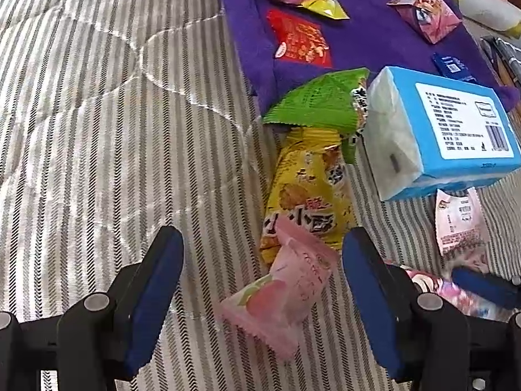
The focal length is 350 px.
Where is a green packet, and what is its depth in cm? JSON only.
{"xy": [330, 100], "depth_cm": 21.1}
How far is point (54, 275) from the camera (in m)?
0.157
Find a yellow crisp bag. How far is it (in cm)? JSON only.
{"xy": [311, 190], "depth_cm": 19.5}
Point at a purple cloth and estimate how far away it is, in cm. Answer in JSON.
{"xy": [374, 38], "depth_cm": 35.6}
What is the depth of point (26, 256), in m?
0.156
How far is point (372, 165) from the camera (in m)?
0.264
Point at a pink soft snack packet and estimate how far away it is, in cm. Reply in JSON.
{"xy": [270, 310], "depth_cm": 16.7}
